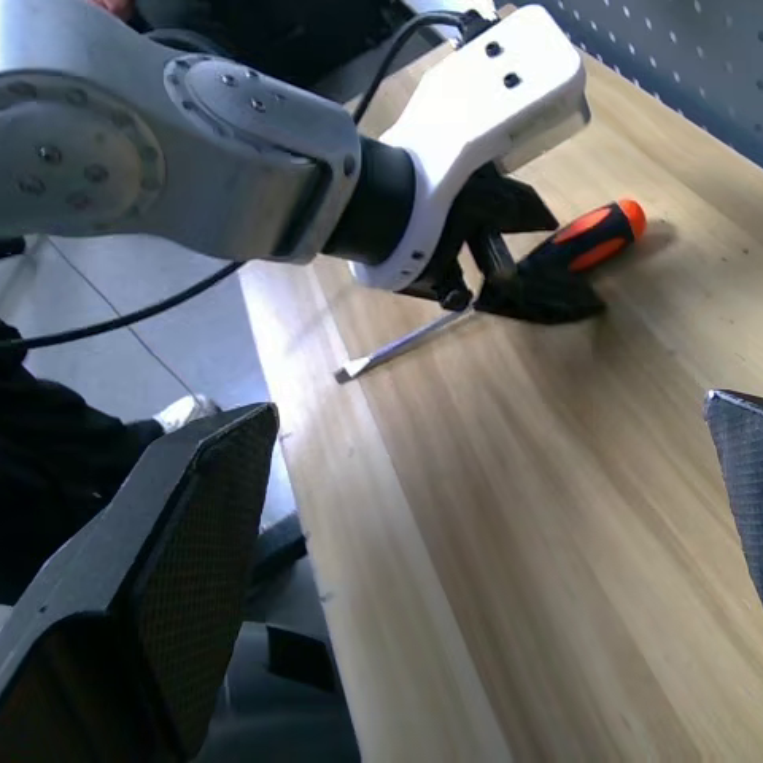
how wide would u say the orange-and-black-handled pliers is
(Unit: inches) Around 1.0 inches, I'd say.
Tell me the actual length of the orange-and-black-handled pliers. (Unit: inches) 2.2 inches.
